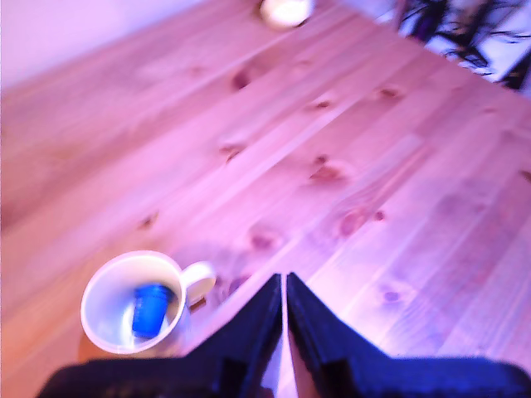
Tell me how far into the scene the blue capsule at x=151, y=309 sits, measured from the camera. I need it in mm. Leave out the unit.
346
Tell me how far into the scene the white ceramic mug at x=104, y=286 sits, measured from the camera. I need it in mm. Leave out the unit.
325
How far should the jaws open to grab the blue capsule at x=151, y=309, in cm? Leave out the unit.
3.0
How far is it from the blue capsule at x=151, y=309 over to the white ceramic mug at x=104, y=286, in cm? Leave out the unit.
4.8
